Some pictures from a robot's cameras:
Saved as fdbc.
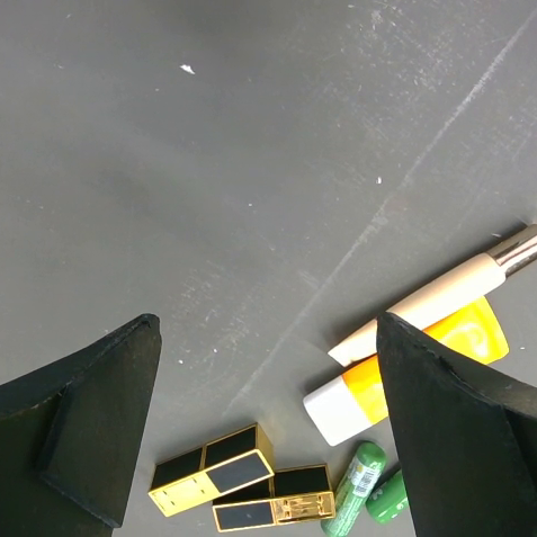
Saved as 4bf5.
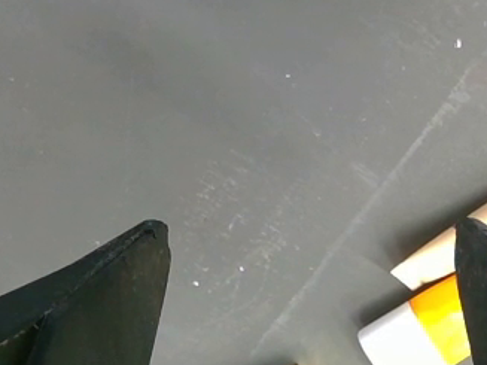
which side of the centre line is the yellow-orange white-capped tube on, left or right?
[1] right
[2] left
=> [1] right
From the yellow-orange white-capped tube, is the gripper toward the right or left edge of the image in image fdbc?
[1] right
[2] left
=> [2] left
